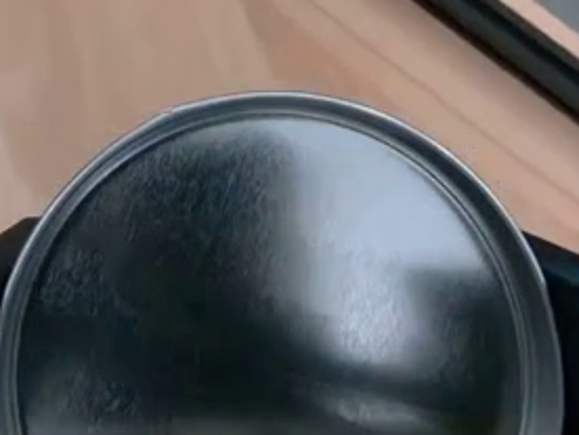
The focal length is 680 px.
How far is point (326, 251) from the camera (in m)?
0.085
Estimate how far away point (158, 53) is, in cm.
20.6
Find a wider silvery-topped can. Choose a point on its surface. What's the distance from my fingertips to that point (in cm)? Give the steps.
Where the fingertips would meet: pixel (268, 243), depth ≈ 10.9 cm
Wider silvery-topped can: pixel (277, 339), depth ≈ 8.2 cm
Ahead = object depth − fingertip depth = 8.2 − 10.9 = -2.7 cm
Right of the fingertips ≈ -0.1 cm
Down from the fingertips ≈ 0.7 cm
Straight-line distance = √(ahead² + right² + down²) = √((-2.7)² + (-0.1)² + 0.7²) = 2.8 cm
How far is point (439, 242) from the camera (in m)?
0.087
